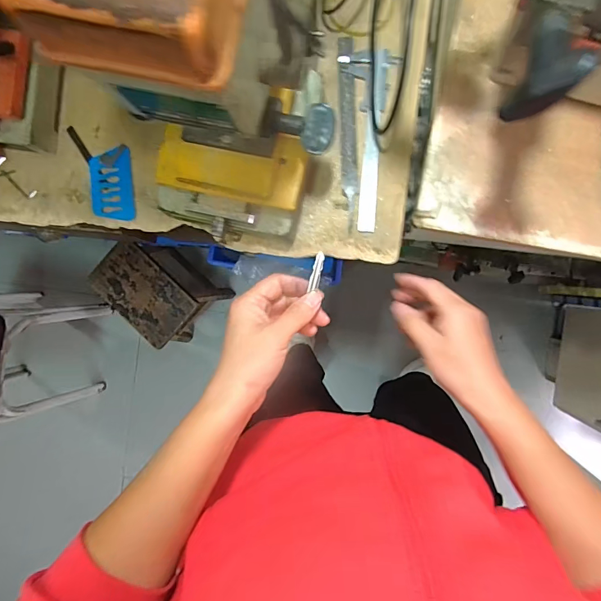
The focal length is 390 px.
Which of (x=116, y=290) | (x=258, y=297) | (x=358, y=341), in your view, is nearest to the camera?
(x=258, y=297)

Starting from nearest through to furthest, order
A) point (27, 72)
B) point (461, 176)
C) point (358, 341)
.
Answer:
point (461, 176), point (27, 72), point (358, 341)

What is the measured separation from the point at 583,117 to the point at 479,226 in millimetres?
121

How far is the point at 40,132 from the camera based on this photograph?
19.54 inches

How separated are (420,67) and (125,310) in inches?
34.57

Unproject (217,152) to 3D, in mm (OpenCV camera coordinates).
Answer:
(-88, -159, 408)

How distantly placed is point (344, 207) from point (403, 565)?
1.257 ft

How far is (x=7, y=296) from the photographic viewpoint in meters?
1.24

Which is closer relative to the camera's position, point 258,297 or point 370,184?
point 258,297

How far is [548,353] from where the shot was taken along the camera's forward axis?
1.17 m

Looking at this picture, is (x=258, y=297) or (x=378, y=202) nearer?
(x=258, y=297)

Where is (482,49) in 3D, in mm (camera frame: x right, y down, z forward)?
(160, -222, 332)

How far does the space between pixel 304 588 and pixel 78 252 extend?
160.6 cm

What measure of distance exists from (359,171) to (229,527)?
1.324 ft

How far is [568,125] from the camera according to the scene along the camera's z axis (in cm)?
32.4

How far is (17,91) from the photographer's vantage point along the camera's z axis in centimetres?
46.8

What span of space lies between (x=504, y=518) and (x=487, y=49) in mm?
379

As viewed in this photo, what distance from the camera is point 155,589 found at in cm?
25.7

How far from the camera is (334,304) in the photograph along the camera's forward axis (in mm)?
1254

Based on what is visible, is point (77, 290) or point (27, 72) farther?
point (77, 290)

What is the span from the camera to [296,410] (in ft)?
3.64

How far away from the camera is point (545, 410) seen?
1.15 m

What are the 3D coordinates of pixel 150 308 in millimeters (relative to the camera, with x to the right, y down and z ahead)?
(-389, 21, 1013)
